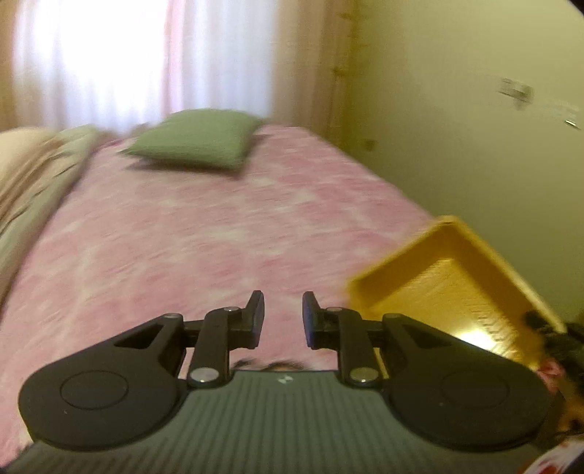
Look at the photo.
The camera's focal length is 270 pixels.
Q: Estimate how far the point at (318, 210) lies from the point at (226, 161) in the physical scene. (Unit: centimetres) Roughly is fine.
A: Around 32 centimetres.
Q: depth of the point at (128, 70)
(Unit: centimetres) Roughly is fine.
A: About 127 centimetres.
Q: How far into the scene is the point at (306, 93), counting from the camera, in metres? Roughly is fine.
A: That's 1.78 metres.
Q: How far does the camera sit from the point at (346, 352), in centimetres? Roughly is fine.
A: Estimated at 7 centimetres.
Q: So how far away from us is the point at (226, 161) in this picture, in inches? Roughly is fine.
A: Close to 30 inches.
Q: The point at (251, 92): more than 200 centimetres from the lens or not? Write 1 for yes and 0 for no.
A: 0
